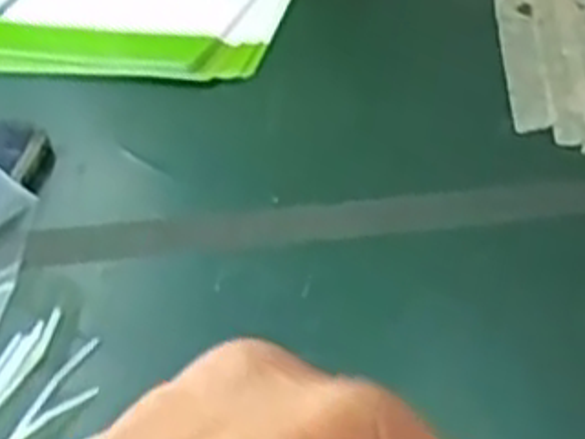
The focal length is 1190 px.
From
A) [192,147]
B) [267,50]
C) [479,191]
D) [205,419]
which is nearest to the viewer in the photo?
[205,419]

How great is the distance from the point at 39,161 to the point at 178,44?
101 millimetres

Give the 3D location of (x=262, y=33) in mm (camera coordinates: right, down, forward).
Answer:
(-15, -94, 610)

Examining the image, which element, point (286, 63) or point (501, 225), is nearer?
point (501, 225)

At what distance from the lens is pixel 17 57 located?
23.99 inches

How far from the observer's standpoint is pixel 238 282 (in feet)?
1.504

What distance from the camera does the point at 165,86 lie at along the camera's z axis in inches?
22.63

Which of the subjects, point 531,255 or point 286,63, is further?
point 286,63

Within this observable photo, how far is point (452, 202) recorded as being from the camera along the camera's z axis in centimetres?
48.0

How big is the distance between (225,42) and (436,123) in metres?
0.125

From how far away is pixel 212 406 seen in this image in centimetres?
14.7

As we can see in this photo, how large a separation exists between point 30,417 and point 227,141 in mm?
177

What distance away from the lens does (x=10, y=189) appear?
465 mm

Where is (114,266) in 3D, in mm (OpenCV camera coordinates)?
(-69, 18, 476)

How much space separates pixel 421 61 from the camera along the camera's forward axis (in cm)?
57.6

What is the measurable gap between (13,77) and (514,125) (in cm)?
24.5

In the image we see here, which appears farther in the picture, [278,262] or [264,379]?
[278,262]

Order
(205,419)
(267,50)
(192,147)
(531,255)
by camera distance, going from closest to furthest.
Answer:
(205,419), (531,255), (192,147), (267,50)

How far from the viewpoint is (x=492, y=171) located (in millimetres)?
495

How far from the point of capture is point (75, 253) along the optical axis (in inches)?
19.08

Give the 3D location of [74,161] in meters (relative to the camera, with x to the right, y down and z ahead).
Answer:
(-0.096, -0.025, 0.543)

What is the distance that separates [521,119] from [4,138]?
229mm

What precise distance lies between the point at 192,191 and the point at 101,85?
0.334 ft
